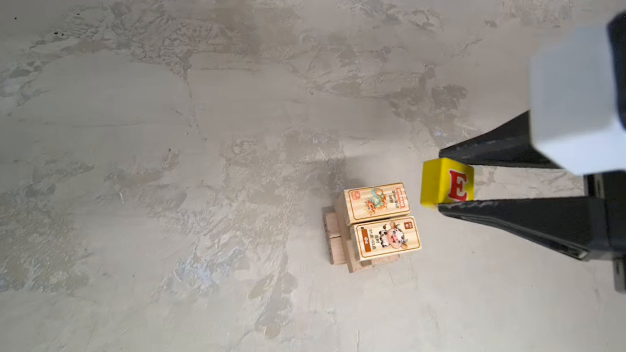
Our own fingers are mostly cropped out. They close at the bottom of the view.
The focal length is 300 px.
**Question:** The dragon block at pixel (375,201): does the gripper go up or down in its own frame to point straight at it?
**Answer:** Shift down.

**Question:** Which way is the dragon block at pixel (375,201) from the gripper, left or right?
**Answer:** Right, that's it.

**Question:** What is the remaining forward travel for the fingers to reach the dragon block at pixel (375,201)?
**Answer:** Still 176 millimetres.

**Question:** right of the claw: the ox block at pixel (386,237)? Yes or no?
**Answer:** yes

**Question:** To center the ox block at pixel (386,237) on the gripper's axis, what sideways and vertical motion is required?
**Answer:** Move the gripper 54 millimetres right and 80 millimetres down.

